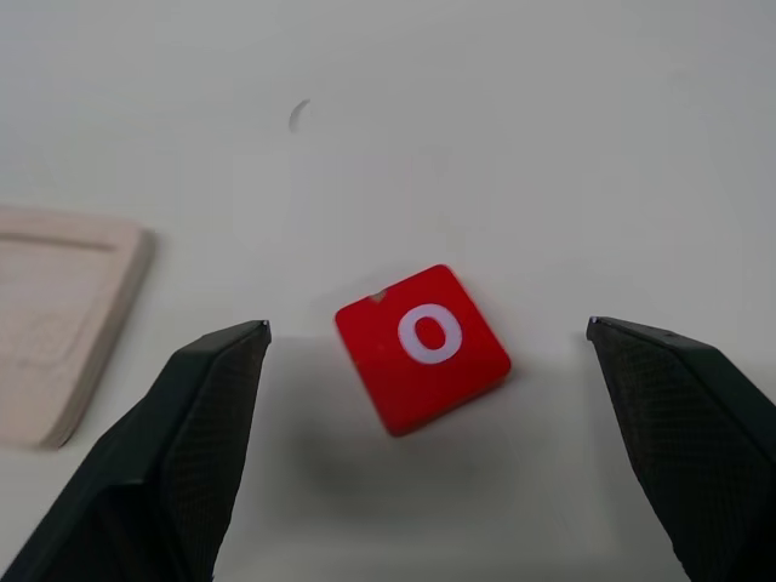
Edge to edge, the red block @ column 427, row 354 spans 0.03 meters.
